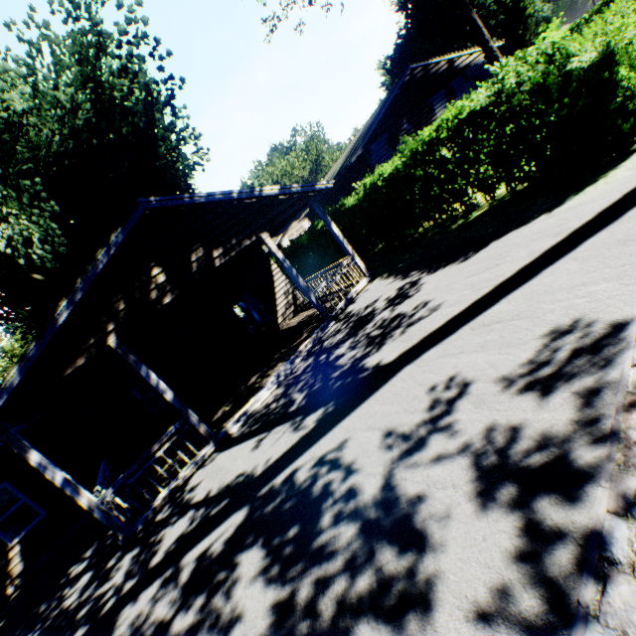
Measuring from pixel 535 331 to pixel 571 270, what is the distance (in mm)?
1345

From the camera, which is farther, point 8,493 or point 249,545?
point 8,493

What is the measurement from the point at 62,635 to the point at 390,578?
22.3ft

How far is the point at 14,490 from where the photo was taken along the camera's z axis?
31.6 ft

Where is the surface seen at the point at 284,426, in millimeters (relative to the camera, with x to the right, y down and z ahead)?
(-695, 2271, 6637)

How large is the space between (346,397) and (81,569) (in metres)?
7.67

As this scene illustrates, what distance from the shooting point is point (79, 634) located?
5.34 meters

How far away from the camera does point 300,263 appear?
23.3 meters

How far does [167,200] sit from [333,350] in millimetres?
5684

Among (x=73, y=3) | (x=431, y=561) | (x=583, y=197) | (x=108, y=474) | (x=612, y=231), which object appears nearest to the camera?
(x=431, y=561)

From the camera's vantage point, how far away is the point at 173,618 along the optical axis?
418cm

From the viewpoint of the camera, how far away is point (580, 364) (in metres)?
3.32

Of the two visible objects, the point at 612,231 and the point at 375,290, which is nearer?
the point at 612,231

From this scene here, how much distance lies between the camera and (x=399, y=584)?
2730 mm

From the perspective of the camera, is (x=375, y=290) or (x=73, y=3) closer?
(x=375, y=290)

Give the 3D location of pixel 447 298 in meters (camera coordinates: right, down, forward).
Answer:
(2.67, -0.40, 6.54)

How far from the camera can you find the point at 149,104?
15.0 meters

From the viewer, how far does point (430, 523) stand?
2988mm

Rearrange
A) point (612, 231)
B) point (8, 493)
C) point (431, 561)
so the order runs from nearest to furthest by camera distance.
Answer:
point (431, 561)
point (612, 231)
point (8, 493)

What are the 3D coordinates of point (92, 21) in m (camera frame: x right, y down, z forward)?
(-8.99, -11.84, 12.70)

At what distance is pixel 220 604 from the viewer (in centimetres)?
386

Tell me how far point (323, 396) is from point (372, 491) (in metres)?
2.96

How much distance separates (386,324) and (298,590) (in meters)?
5.33
